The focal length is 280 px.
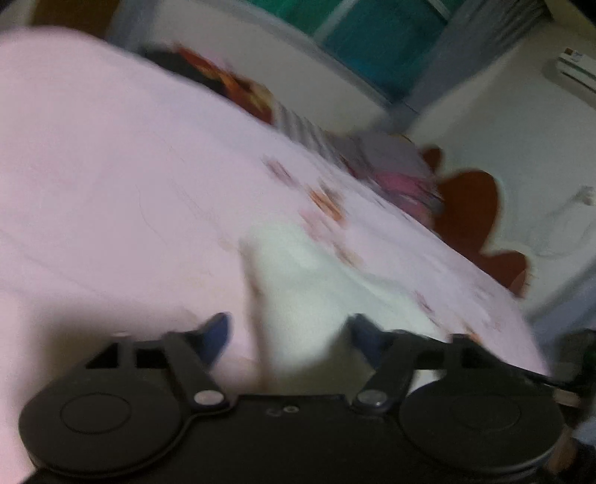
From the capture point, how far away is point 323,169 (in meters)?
0.382

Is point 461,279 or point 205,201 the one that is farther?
point 461,279

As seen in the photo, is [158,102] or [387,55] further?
[387,55]

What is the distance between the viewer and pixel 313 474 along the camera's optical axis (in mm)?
38

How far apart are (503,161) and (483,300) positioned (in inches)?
50.95

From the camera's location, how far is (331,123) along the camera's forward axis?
5.559 ft

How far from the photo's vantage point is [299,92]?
1.519 metres

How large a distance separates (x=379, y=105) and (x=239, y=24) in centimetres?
106.4

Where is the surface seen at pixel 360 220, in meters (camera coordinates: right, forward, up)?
(0.086, 0.346, 0.042)

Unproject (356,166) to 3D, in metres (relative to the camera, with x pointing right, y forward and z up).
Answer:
(0.342, 1.427, 0.472)

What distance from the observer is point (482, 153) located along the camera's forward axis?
4.696 ft

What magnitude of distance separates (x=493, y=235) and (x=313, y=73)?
1413 mm

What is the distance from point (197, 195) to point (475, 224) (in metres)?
1.588

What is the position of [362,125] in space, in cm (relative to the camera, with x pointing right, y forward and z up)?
(47.6, 173.6, 88.4)

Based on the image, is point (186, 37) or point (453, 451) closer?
point (453, 451)

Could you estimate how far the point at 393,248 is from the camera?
0.361m

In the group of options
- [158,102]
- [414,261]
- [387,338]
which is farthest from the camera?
[414,261]

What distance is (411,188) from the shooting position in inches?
53.82

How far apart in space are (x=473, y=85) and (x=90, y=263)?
2.347 meters

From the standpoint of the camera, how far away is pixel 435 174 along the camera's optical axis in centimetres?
166.6

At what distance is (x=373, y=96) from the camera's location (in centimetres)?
160.4

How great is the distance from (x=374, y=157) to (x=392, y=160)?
10.8cm

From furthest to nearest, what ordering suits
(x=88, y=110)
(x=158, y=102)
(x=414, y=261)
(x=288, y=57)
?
(x=288, y=57) → (x=414, y=261) → (x=158, y=102) → (x=88, y=110)
